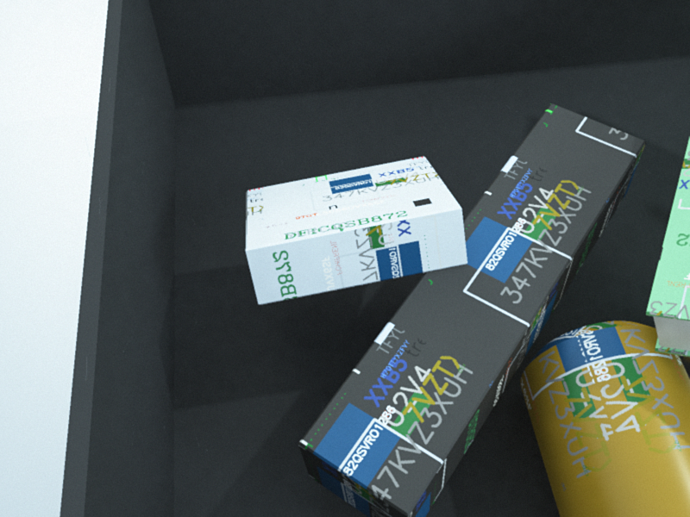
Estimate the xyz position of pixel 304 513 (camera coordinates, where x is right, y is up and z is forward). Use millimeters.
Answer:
(-16, -104, 310)

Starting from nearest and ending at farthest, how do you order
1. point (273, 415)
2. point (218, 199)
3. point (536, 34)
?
point (273, 415) → point (218, 199) → point (536, 34)

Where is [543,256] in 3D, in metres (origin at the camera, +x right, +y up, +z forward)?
(0.079, 0.001, 0.303)

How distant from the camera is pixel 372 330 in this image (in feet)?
1.188

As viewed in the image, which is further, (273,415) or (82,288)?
(273,415)

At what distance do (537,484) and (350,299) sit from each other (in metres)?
0.121

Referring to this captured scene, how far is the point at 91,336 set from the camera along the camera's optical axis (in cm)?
22.6

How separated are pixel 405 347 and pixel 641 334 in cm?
8.9

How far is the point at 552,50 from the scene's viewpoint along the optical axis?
18.28 inches

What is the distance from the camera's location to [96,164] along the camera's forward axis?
0.269 metres

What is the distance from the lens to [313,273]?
297 millimetres

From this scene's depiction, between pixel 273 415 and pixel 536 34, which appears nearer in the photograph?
pixel 273 415

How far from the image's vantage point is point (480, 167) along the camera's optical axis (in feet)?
1.395

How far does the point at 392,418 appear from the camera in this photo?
27.0 centimetres

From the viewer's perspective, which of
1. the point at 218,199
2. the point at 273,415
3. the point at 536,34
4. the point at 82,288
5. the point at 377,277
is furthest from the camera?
the point at 536,34

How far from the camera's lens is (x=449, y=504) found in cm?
31.1

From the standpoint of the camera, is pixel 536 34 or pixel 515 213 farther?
pixel 536 34

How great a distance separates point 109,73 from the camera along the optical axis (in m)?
0.298

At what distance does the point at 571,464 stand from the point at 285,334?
145mm

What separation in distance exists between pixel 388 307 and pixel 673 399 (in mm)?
140

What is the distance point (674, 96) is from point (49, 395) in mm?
385

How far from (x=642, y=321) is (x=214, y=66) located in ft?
0.888

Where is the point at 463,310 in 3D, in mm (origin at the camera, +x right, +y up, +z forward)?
(45, -20, 292)
